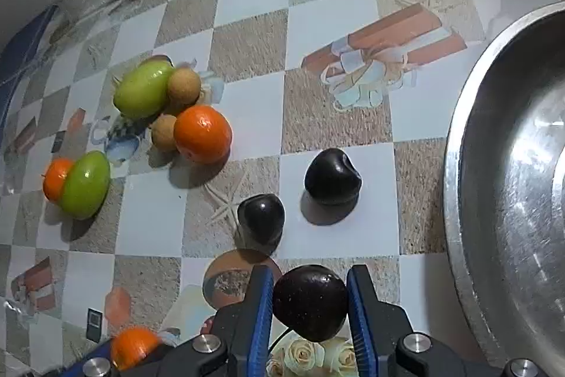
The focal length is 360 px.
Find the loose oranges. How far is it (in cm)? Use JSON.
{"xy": [202, 133], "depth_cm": 20.6}
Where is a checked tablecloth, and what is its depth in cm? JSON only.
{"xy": [337, 131], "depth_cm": 21.0}
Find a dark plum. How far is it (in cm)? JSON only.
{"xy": [308, 299], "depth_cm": 12.3}
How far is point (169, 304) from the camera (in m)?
0.21
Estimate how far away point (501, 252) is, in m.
0.15
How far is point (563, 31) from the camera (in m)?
0.15
